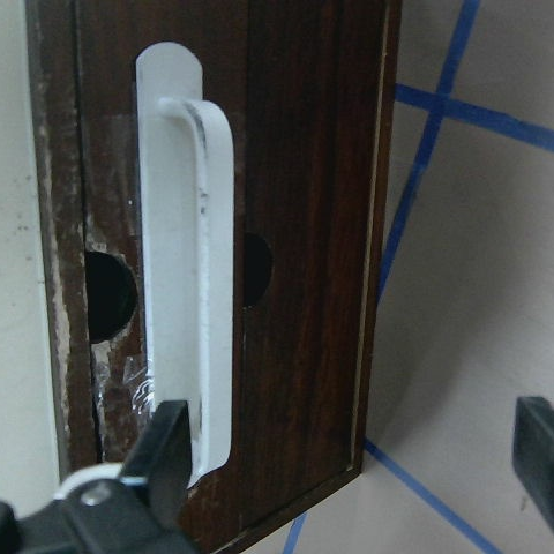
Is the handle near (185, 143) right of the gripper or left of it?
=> left
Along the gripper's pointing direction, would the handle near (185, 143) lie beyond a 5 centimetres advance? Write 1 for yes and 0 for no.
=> 1
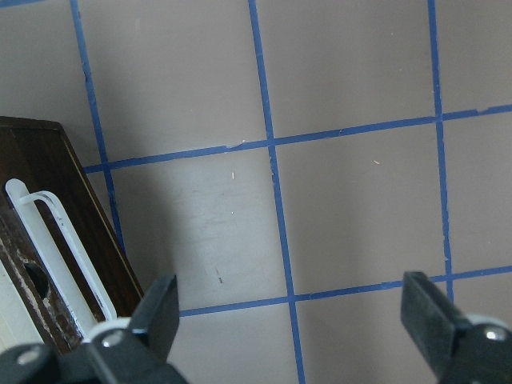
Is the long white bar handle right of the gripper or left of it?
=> left
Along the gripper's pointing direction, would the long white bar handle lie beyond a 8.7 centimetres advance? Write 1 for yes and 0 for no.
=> 1
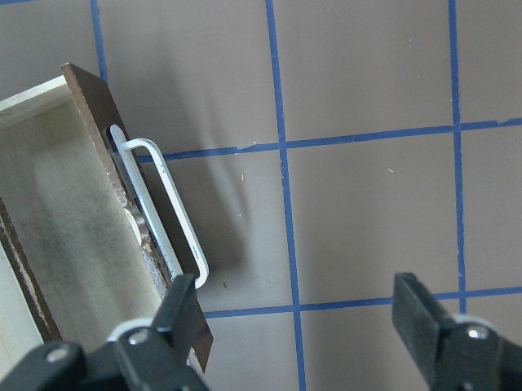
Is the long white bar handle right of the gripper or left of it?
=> left
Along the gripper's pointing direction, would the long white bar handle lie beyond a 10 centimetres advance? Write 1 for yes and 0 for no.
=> 1
